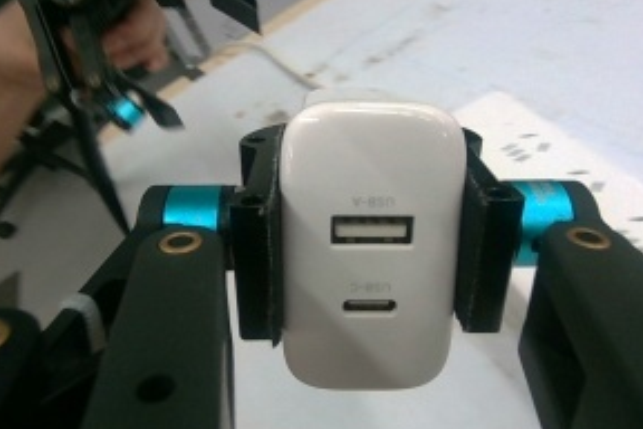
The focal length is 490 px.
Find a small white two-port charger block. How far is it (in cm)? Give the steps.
Position in the image: (371, 146)
Endpoints: (284, 239), (456, 239)
Apparent size = 456 - 284 = 172 px
Physical size ~ 3.3 cm
Depth = focal length * physical size / apparent size = 490 * 3.3 / 172 = 9.4 cm
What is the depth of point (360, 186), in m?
0.089
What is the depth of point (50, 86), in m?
0.259
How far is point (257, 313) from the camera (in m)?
0.090
